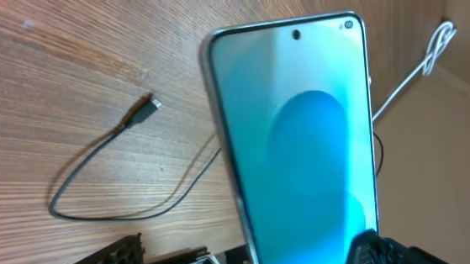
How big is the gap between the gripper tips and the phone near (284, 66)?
Approx. 6.4 centimeters.
